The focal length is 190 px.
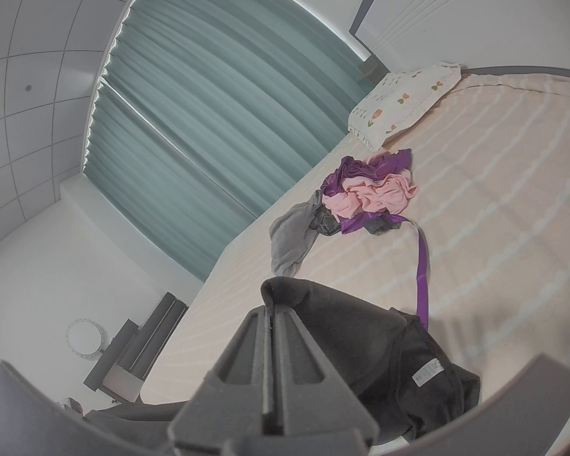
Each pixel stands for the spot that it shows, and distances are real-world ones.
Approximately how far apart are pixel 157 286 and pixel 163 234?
759 millimetres

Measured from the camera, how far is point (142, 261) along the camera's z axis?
2.351 meters

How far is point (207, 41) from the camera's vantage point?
1.100m

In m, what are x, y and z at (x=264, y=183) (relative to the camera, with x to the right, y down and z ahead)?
(-0.197, -0.423, 1.825)

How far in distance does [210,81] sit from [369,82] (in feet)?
4.293

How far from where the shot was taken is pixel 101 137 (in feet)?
5.633

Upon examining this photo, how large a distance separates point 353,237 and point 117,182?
302.9cm

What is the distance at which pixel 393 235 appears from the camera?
1.222 feet

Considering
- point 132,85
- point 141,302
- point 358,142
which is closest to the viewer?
point 358,142

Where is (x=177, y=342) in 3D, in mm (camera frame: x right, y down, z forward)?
(-599, 673, 940)

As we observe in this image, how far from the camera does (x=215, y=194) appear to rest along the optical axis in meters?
1.977

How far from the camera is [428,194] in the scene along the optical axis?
35.0cm

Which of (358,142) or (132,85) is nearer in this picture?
(358,142)

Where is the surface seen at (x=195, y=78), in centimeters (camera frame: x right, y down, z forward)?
(-76.8, -130.1, 129.6)

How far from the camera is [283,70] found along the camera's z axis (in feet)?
4.030

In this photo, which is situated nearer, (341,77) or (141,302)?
(341,77)

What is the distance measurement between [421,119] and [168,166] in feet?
7.269

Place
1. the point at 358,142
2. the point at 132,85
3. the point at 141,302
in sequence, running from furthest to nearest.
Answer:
the point at 141,302
the point at 132,85
the point at 358,142

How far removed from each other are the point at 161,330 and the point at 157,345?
206 millimetres

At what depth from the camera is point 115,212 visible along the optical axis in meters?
2.314

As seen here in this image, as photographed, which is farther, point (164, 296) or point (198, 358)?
point (164, 296)

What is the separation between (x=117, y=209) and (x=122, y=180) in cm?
62.1

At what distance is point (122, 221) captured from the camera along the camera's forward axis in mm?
2353
